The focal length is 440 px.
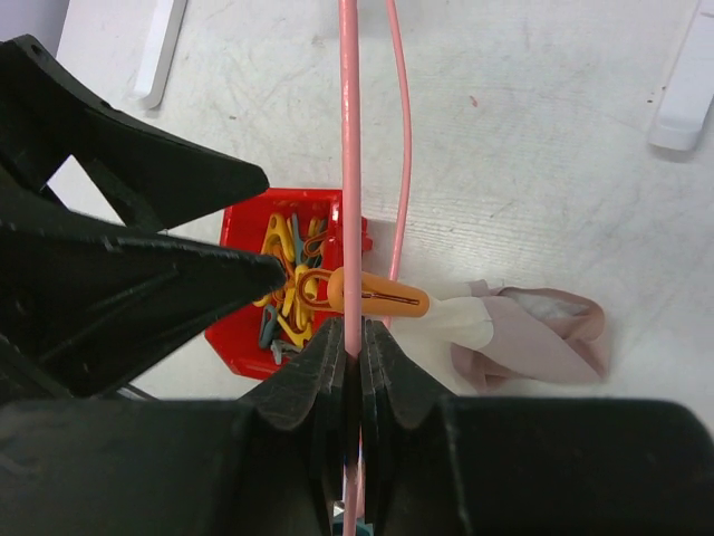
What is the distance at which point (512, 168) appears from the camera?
0.374 m

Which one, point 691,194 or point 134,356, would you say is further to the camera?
point 691,194

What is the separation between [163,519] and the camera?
0.092 feet

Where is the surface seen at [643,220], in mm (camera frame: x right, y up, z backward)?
(219, 35, -330)

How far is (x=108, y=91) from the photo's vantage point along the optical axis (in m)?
0.616

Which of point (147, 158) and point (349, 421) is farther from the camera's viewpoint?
point (147, 158)

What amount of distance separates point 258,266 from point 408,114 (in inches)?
12.19

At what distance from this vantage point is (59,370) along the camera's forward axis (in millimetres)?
139

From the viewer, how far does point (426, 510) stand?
46 millimetres

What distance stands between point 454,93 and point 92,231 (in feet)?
1.163

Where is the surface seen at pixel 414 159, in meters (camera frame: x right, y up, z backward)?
(0.056, 0.101, -0.412)

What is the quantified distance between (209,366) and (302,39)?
378mm

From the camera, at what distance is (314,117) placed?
46.5 cm

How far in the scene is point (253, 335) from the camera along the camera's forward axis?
440 mm

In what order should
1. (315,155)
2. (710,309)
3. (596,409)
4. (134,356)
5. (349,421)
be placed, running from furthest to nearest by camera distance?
(315,155), (710,309), (134,356), (349,421), (596,409)

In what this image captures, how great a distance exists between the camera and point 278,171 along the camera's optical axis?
1.566 ft

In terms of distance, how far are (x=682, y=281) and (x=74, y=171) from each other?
2.412 ft

